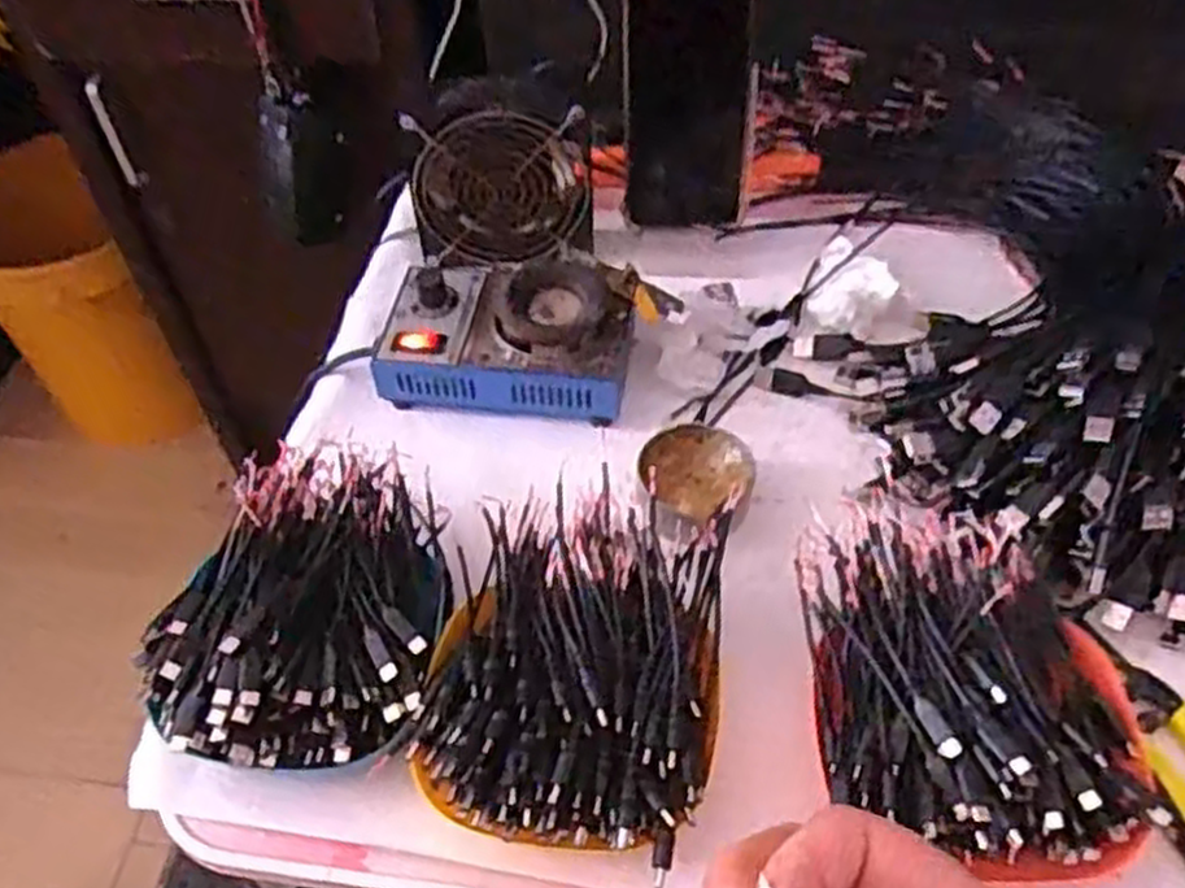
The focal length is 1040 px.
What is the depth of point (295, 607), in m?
0.50
